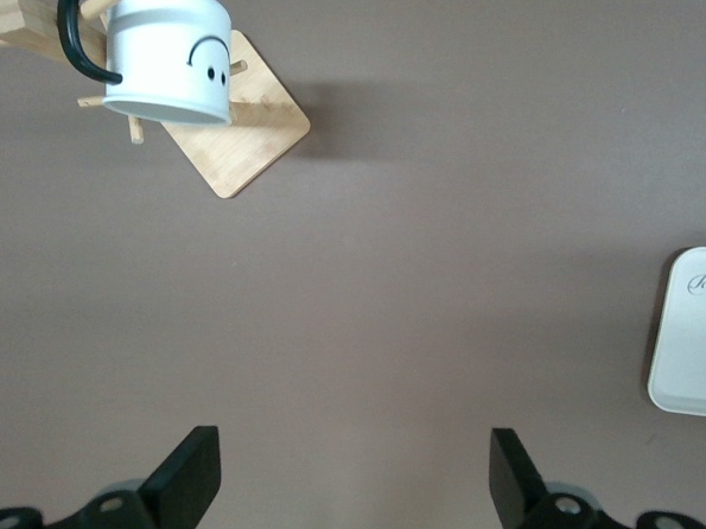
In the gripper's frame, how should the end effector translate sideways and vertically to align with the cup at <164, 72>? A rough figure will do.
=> Move the gripper 14 centimeters left and 19 centimeters up.
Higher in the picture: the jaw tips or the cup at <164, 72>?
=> In the picture, the cup at <164, 72> appears higher than the jaw tips.
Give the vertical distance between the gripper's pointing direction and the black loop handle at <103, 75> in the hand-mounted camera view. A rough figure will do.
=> 19 centimeters up relative to the gripper axis.
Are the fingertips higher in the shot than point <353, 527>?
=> Yes.
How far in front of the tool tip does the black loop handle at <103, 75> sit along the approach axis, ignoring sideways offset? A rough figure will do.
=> About 16 centimeters, forward only.
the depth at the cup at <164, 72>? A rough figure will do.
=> It's roughly 32 centimeters from the lens.
